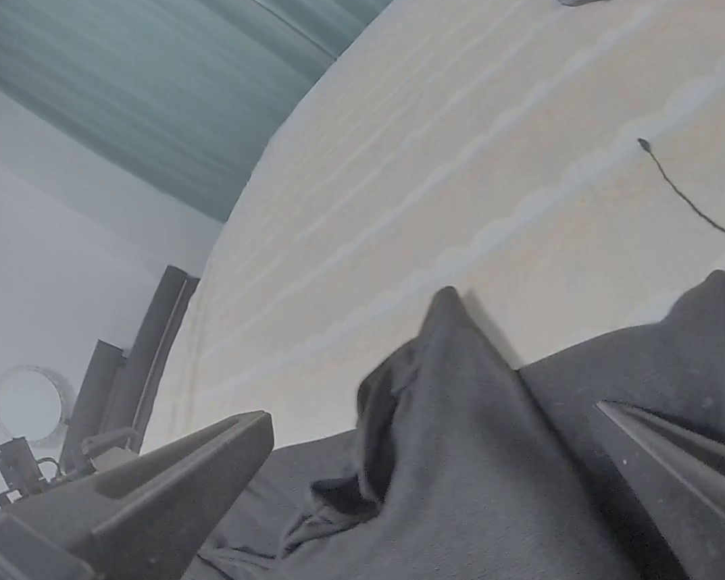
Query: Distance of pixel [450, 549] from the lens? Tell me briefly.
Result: About 118 millimeters from the camera.
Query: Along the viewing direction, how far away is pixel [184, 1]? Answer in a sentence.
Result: I'd say 1184 millimeters.
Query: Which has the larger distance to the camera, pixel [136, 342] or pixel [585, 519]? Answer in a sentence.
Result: Pixel [136, 342] is deeper.
